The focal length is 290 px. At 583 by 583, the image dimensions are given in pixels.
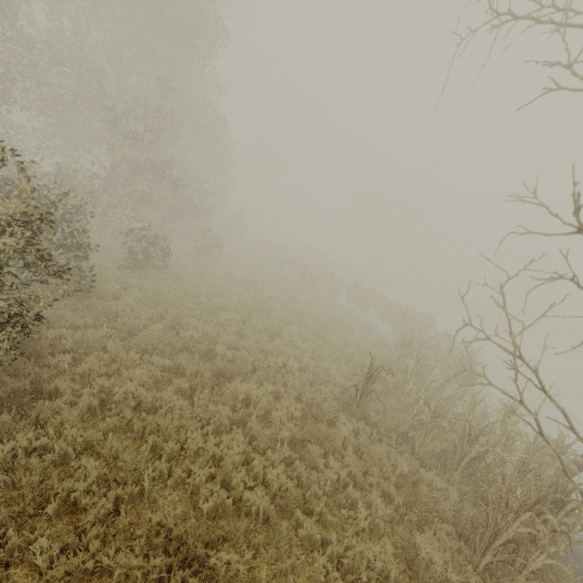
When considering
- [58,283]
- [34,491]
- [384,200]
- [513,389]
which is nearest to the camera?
[34,491]

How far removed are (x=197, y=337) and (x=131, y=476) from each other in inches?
201

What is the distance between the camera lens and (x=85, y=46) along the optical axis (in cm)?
1547

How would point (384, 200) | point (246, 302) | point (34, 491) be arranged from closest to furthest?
1. point (34, 491)
2. point (246, 302)
3. point (384, 200)

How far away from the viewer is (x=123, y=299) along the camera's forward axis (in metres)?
10.4

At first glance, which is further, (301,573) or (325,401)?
(325,401)

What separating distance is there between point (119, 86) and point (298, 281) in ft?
54.2

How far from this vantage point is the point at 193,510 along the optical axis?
462 cm

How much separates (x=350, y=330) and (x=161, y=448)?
1085 centimetres

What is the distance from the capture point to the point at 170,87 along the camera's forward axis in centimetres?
1545

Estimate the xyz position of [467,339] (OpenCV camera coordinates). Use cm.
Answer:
(1431, 388, 2367)

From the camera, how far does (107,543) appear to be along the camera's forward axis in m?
3.68

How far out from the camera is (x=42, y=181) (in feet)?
48.0

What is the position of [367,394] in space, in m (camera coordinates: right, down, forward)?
(2.04, 2.78, 7.82)

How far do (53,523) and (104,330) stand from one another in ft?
16.5

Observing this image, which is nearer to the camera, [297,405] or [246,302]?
[297,405]

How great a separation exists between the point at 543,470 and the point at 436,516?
3319mm

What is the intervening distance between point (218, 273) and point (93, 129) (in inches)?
539

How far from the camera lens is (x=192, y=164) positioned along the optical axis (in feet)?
82.0

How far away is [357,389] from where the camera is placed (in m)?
7.70

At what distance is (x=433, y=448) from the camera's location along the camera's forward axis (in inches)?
282

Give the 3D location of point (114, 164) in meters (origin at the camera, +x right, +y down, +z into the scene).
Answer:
(-11.06, -7.94, 18.20)

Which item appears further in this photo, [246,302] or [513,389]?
[513,389]
